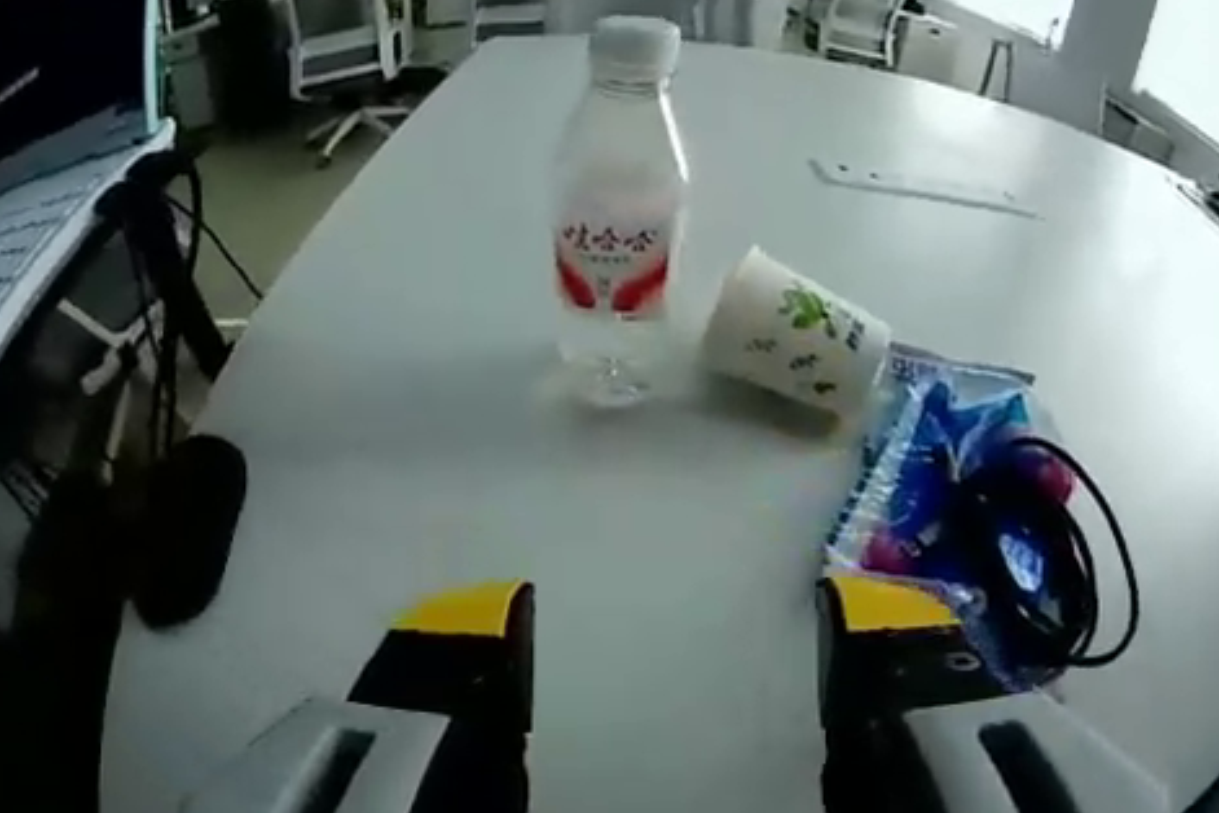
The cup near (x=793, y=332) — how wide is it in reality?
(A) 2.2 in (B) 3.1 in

A

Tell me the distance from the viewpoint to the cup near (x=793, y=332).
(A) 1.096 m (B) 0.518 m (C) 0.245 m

C

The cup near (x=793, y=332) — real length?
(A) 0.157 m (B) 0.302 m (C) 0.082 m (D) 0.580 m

C

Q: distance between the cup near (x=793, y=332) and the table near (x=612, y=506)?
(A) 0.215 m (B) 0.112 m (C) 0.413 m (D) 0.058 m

B

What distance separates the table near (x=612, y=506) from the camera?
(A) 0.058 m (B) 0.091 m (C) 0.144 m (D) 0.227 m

D

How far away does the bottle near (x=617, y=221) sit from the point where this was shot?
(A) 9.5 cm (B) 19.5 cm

B

